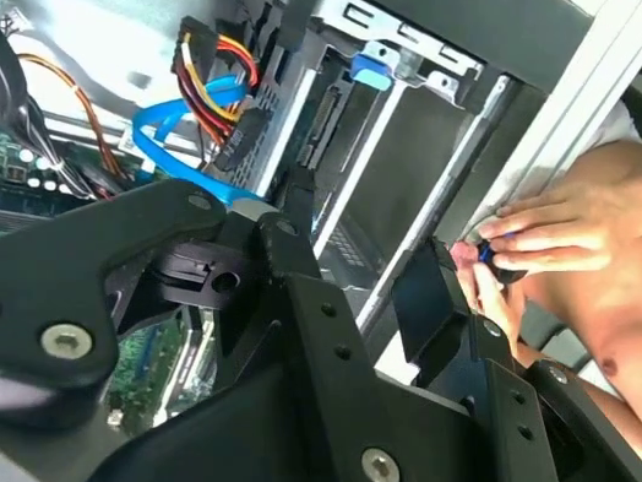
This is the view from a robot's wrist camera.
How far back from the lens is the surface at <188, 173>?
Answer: 18.5cm
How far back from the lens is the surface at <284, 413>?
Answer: 7.2cm
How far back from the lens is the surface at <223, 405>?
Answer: 6.9cm
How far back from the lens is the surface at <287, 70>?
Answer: 22.8cm
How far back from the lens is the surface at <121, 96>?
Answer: 32.4cm
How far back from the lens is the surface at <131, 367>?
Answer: 43.3cm
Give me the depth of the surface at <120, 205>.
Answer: 9.2cm
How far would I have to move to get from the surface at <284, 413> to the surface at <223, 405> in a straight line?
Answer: 0.9cm
